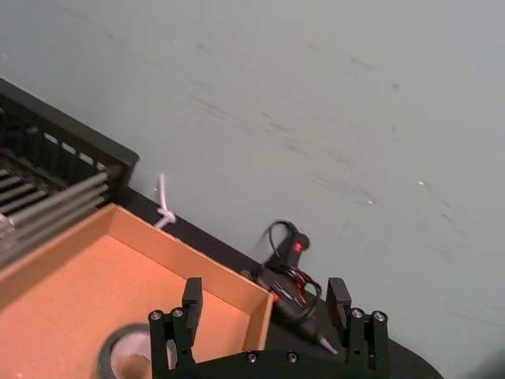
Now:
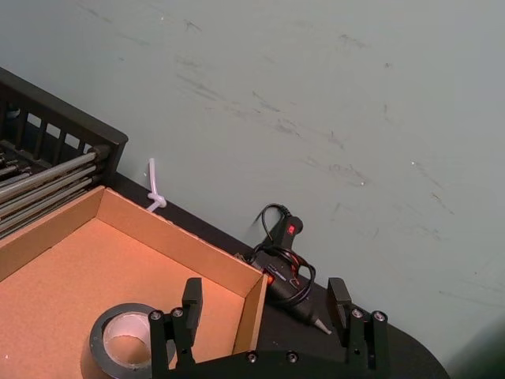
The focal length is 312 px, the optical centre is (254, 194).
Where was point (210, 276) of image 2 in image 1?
[216, 293]
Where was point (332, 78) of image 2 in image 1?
[340, 99]
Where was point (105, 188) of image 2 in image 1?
[115, 205]
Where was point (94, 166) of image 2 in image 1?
[106, 186]
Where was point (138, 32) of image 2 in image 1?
[151, 53]
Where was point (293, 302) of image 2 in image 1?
[299, 321]
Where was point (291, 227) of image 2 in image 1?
[298, 245]
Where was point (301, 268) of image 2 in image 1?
[307, 285]
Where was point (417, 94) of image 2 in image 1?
[425, 115]
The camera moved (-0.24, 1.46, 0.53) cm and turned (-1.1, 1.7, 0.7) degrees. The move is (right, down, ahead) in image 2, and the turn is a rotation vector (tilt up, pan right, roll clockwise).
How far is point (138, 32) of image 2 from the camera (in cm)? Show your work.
In image 1: (151, 53)
Lens distortion: small
With the camera's turn undone = (151, 53) rotated by (1.1, -1.7, -0.7) degrees = (138, 46)
Disparity in y = 46 − 32 = 14 px
Pixels from centre = 46 − 194 = -148 px
Depth = (focal length × move down − pixels from centre × move ahead) / disparity = (312 × 1.46 − (-148) × 0.53) / 14 = (455.52 − (-78.44)) / 14 = 533.96 / 14 = 38.1 cm
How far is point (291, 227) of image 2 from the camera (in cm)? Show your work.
In image 1: (298, 245)
Lens distortion: small
With the camera's turn undone = (298, 245) rotated by (1.1, -1.7, -0.7) degrees = (289, 238)
Disparity in y = 238 − 227 = 11 px
Pixels from centre = 238 − 194 = 44 px
Depth = (focal length × move down − pixels from centre × move ahead) / disparity = (312 × 1.46 − 44 × 0.53) / 11 = (455.52 − 23.32) / 11 = 432.2 / 11 = 39.3 cm
